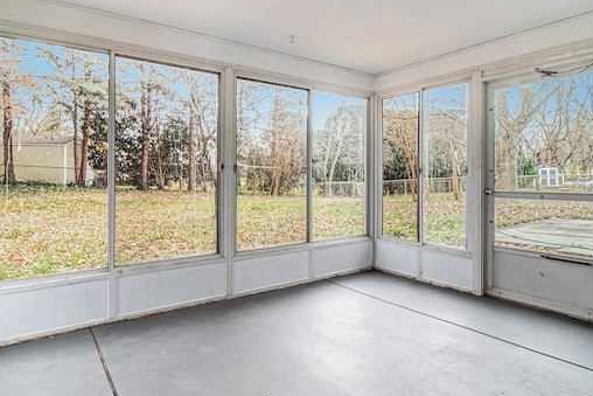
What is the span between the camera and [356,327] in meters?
3.44

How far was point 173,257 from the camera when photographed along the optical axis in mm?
3777

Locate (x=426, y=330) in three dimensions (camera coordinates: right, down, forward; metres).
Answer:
(1.15, 1.17, 3.44)

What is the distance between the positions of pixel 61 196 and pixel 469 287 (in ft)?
14.7

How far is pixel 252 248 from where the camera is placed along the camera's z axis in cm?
434

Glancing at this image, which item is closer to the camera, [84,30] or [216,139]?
[84,30]

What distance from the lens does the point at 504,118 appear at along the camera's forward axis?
426 centimetres

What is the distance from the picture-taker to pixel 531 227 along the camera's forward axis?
13.6ft

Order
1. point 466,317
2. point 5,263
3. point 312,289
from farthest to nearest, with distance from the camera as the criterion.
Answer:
point 312,289
point 466,317
point 5,263

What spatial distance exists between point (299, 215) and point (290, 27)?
226 centimetres

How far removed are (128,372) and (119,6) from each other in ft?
9.77

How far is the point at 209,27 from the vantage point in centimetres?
358

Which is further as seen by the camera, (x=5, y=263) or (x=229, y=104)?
(x=229, y=104)

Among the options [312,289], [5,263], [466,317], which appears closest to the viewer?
[5,263]

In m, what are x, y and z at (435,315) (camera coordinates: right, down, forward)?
(1.36, 1.15, 3.79)

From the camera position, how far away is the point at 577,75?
3.73m

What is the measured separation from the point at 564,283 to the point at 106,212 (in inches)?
178

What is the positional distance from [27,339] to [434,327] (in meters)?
3.51

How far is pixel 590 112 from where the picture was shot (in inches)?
145

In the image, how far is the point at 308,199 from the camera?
4.86 meters

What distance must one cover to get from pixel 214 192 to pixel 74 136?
148 cm

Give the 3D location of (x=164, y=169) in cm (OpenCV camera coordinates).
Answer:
(-137, -29, 371)

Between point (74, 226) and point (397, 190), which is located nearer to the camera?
point (74, 226)
